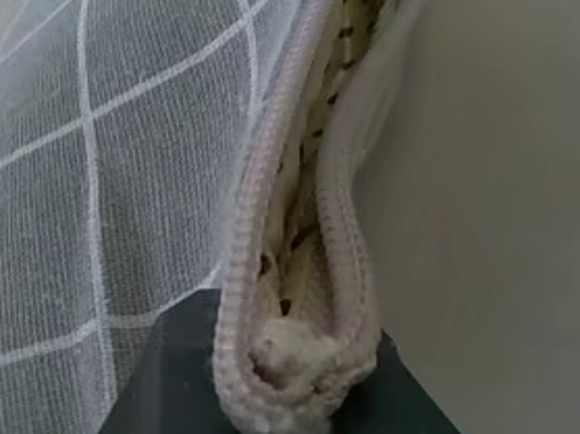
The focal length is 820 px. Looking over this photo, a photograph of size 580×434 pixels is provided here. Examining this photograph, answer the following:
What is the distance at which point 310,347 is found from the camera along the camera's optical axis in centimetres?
6.8

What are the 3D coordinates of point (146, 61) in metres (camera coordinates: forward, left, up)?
(0.142, 0.025, 0.027)

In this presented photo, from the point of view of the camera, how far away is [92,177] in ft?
0.439

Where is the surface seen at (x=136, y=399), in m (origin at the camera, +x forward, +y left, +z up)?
(0.067, 0.013, -0.015)

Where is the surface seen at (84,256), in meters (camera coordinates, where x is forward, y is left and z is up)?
(0.126, 0.032, -0.006)

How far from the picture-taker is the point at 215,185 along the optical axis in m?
0.117

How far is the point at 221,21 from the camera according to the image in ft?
0.441

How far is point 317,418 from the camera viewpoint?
2.60 inches

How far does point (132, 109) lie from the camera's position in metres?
0.138

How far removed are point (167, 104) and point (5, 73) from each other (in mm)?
57

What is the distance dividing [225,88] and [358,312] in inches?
2.48

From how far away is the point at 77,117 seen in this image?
0.471 feet

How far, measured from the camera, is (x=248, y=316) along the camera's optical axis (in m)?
0.070

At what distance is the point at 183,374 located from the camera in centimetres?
6.9
